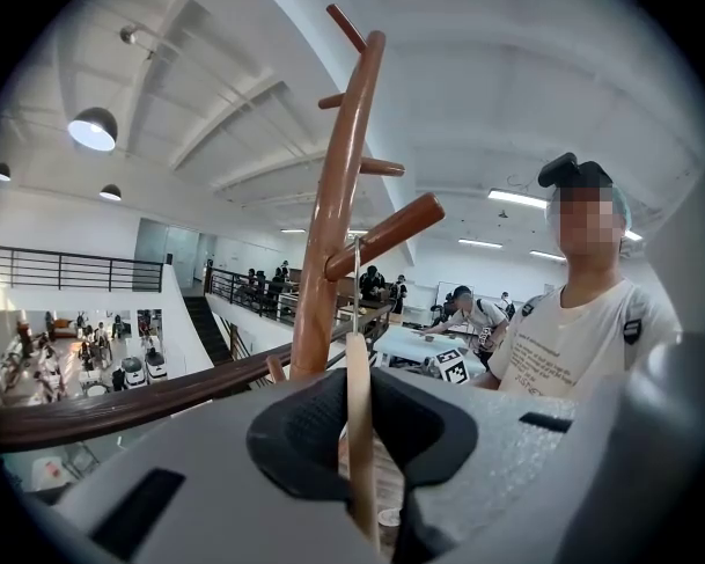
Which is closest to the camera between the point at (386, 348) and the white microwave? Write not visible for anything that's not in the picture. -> not visible
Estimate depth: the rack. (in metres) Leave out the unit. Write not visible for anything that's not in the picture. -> 0.13
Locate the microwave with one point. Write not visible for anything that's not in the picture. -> not visible
